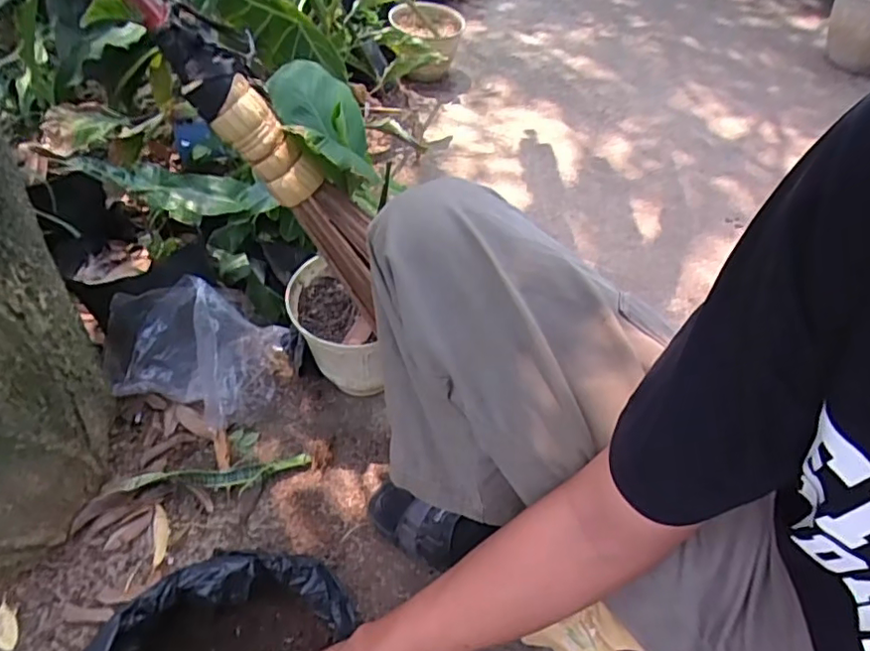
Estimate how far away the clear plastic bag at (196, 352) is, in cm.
84.5
